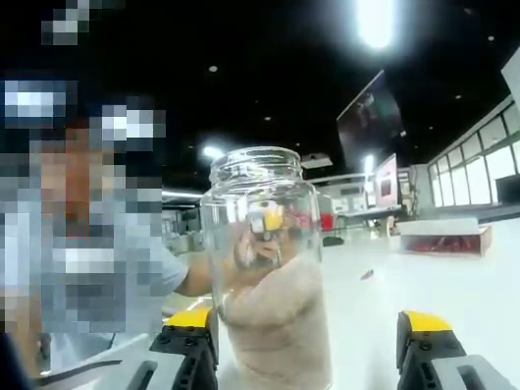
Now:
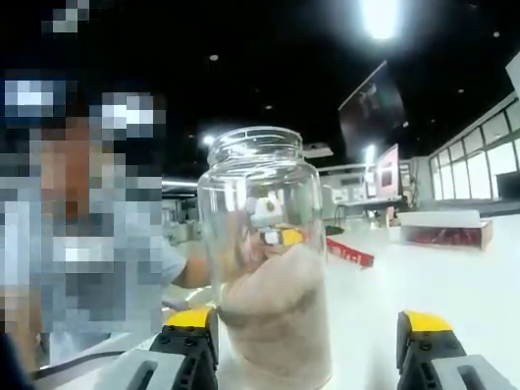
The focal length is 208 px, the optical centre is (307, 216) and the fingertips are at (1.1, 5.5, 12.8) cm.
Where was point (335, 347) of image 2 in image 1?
[335, 354]
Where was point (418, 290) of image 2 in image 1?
[418, 296]
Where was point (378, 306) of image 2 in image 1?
[377, 314]
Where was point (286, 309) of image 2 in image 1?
[287, 320]
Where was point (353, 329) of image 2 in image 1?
[354, 337]
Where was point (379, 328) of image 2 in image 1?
[378, 334]
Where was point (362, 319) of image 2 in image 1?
[362, 327]
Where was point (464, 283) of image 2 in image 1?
[463, 290]
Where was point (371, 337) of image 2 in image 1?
[370, 342]
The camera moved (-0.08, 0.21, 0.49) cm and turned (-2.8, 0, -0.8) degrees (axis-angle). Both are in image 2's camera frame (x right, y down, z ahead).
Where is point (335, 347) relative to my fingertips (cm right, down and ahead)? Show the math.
In image 1: (335, 354)
Lens distortion: too large to triangulate
Depth ≈ 15.7 cm
Right of the camera ≈ 2.5 cm
Down from the camera ≈ 11.6 cm
Offset = (right, down, depth) − fingertips = (2.5, 11.6, 15.7) − (1.1, 5.5, 12.8) = (1.4, 6.1, 2.9) cm
Between the fingers? no
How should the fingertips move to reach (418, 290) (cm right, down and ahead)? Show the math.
In image 1: (418, 296)
Lens distortion: too large to triangulate
Depth ≈ 24.2 cm
Right of the camera ≈ 15.2 cm
Down from the camera ≈ 10.1 cm
Offset = (right, down, depth) − fingertips = (15.2, 10.1, 24.2) − (1.1, 5.5, 12.8) = (14.1, 4.6, 11.4) cm
Between the fingers? no
